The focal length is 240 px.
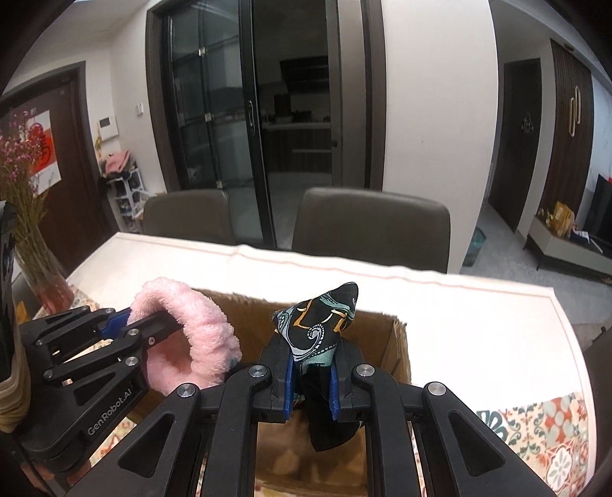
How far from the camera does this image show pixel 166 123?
127.8cm

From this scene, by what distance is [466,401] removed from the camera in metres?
0.231

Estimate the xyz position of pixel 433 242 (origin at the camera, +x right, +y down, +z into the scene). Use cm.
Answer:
(28.2, -4.6, 48.2)

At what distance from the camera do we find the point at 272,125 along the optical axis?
9.432ft

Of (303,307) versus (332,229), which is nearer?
(303,307)

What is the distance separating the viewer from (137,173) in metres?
1.459

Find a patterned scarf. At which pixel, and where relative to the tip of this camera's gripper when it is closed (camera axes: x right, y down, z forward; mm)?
[321,317], offset (4, -12, -25)

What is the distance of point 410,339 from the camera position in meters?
0.329

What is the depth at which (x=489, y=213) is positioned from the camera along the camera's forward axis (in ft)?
7.526

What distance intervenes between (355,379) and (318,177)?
3.300m

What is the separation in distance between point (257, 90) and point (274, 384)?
1.489 meters

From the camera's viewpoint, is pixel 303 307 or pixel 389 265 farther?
pixel 389 265

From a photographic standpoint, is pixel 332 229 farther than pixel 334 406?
Yes

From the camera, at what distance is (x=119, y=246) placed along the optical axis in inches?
24.27

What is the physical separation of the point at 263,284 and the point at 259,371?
37.9cm

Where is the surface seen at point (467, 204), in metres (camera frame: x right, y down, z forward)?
(0.871, -0.324, 1.058)

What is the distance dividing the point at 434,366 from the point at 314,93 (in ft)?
11.425

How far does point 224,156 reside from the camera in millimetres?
1416
